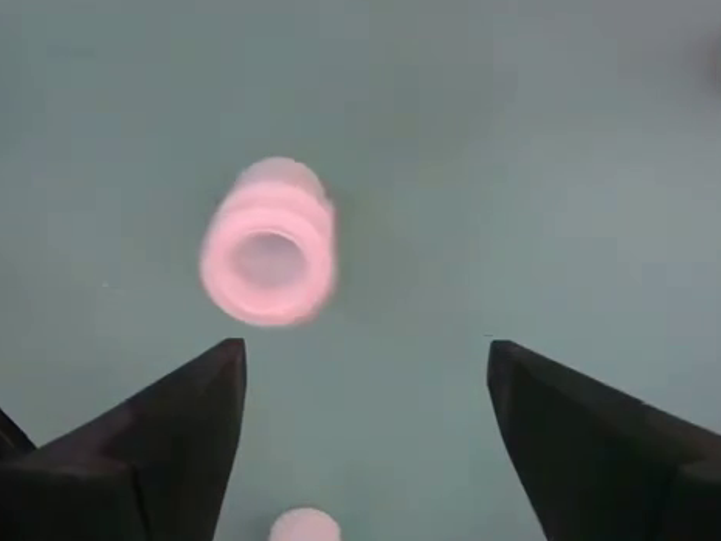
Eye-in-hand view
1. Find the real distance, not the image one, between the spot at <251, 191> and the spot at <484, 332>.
12.0 centimetres
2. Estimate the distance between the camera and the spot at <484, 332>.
20.3 centimetres
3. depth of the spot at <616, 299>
20.3 centimetres
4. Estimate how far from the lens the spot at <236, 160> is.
16.5 centimetres
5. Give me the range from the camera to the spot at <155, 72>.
15.1 centimetres
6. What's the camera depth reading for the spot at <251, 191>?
12.1 centimetres
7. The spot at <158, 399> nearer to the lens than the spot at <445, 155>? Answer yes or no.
Yes
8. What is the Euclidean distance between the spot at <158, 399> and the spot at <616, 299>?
18.4 centimetres
